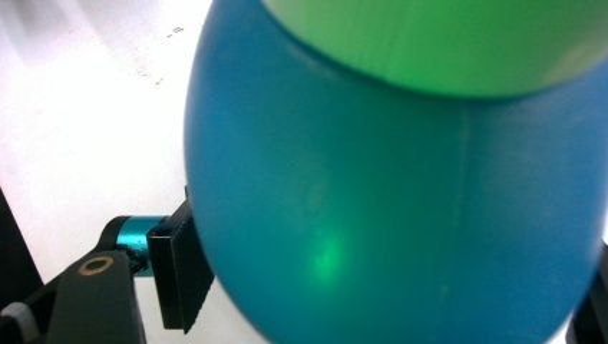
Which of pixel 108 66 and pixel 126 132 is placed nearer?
pixel 126 132

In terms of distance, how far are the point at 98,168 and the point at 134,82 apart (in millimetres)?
77

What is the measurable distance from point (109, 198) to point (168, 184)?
0.123ft

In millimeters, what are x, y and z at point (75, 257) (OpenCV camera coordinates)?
(-136, 51, 185)

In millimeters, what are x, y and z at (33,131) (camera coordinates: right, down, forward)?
(-194, -29, 223)

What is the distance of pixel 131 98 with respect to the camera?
238 mm

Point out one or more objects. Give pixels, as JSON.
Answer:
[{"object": "blue bottle", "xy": [400, 215]}]

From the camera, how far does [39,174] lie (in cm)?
20.8

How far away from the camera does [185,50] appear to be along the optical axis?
0.262m

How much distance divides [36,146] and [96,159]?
0.151ft

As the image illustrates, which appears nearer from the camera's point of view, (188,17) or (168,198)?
(168,198)

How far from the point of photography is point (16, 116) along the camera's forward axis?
9.00 inches

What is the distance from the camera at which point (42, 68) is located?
25.1 centimetres

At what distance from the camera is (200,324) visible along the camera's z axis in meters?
0.171

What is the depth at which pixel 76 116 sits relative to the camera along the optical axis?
0.229m

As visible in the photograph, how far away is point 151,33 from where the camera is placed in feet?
0.889

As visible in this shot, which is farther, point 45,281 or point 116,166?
point 116,166

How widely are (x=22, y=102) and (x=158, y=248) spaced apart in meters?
0.252
